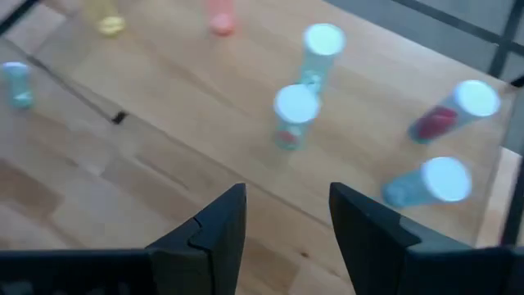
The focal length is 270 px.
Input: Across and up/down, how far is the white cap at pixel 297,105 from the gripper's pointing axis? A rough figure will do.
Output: 1 centimetre to the right; 2 centimetres up.
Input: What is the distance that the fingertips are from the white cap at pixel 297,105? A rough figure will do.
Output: 7 centimetres.
